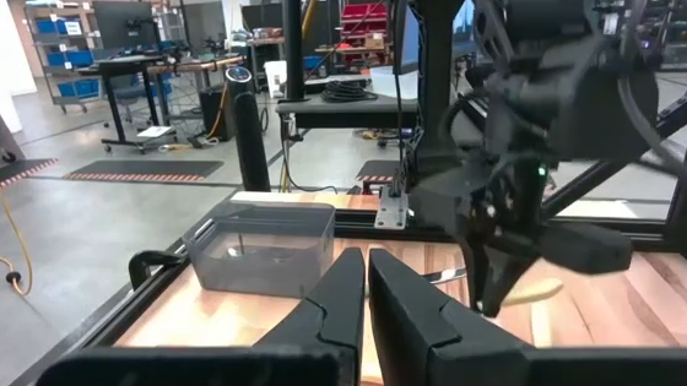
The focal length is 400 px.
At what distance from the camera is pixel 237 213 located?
643 mm

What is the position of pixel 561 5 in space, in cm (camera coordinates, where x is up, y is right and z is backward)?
(14.1, 16.3, -30.1)

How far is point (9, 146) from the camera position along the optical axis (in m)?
4.036

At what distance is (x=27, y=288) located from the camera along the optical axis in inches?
81.02

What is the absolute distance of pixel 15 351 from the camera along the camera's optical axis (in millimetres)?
1644

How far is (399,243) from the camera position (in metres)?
0.649

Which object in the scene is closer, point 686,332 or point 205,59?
point 686,332

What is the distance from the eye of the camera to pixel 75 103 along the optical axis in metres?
5.306

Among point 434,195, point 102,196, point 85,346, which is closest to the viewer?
point 434,195

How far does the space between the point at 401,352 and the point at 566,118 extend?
0.224 metres

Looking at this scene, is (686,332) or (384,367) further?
(686,332)

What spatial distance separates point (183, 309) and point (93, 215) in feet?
9.446

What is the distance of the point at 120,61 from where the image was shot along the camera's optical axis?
3.942 metres

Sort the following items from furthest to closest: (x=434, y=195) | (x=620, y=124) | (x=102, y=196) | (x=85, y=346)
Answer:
(x=102, y=196)
(x=85, y=346)
(x=434, y=195)
(x=620, y=124)

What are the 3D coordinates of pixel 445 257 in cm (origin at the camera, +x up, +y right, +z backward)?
(-9.7, 15.3, -60.0)

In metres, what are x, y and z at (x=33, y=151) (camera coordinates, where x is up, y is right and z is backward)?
(0.492, -3.650, -4.515)

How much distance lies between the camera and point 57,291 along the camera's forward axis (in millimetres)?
2023

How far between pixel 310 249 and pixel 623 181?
10.742 feet

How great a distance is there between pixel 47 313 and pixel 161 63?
3214 mm

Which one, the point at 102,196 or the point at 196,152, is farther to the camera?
the point at 196,152

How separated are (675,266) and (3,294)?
2737 mm

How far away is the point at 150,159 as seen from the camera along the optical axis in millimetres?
4030

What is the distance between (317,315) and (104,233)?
3.005 meters
